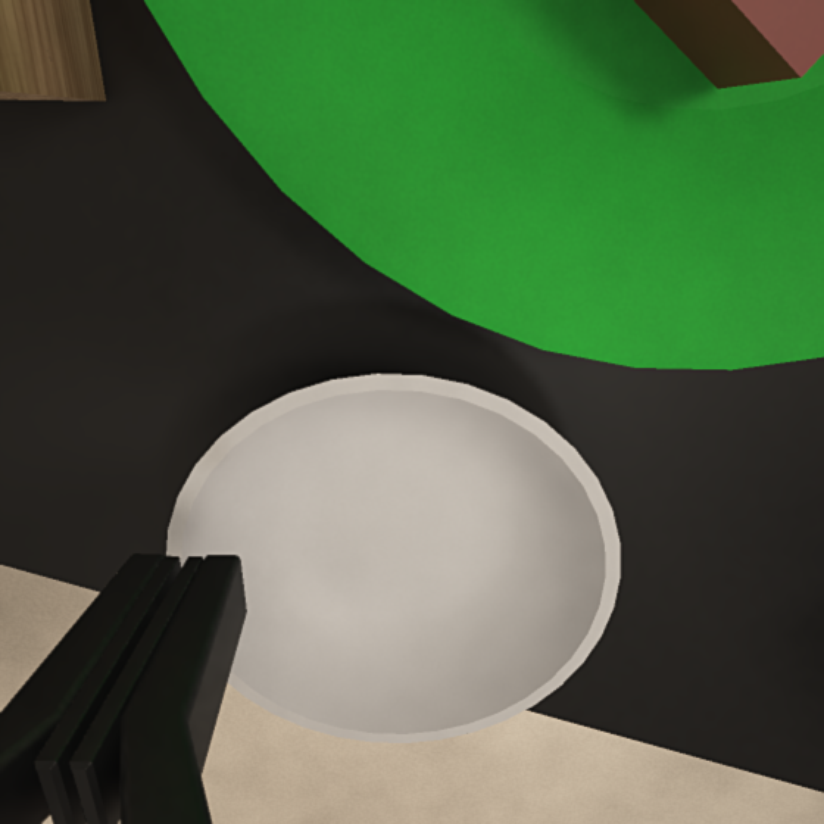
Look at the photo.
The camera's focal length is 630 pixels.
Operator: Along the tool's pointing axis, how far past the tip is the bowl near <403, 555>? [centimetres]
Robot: 5.3 centimetres.
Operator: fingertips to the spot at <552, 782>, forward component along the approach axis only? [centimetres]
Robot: 6.1 centimetres.
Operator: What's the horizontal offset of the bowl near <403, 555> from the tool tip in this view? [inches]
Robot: Right 1.2 inches.
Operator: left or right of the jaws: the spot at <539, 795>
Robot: Right.
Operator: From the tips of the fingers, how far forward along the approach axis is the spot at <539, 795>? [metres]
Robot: 0.062 metres.
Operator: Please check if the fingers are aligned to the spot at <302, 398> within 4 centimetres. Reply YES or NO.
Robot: YES.
